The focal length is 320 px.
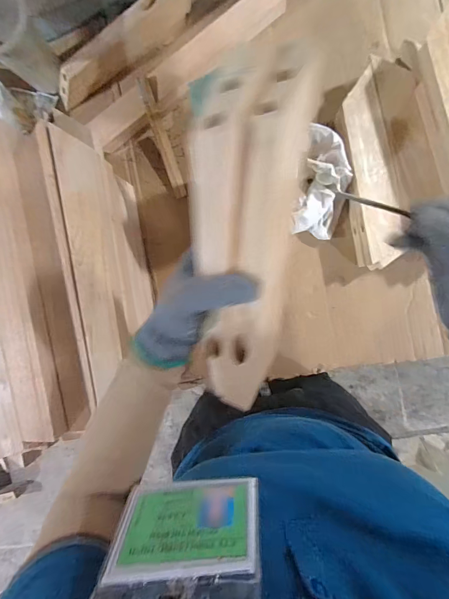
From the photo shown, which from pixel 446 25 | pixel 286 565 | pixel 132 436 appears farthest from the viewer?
pixel 446 25

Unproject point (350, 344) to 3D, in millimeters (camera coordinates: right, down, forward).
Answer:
(221, 78, 568)

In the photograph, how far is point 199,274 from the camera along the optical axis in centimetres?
27.1

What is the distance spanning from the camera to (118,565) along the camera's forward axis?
20.3 centimetres

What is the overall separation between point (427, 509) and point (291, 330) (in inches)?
14.69

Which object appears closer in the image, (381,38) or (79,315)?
(79,315)

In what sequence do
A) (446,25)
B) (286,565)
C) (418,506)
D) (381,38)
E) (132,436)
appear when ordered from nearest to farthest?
(286,565)
(418,506)
(132,436)
(446,25)
(381,38)

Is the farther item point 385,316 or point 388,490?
point 385,316

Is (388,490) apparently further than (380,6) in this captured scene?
No

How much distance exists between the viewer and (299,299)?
1.897 ft

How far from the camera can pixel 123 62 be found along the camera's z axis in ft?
1.982

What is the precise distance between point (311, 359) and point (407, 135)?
1.285 feet

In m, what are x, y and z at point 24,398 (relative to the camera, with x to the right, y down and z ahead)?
(-0.274, 0.135, 0.443)

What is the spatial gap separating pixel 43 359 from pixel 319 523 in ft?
1.287

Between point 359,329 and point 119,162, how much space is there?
0.545 m

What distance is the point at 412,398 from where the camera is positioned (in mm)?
1225

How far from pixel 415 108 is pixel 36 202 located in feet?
1.947

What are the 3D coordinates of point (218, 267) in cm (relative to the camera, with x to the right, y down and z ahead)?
(-0.5, -2.6, 26.2)

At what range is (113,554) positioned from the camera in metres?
0.212

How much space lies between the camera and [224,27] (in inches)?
22.99

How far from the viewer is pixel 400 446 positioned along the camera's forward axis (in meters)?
1.255

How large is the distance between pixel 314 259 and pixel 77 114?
21.19 inches

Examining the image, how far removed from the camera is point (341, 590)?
0.189m
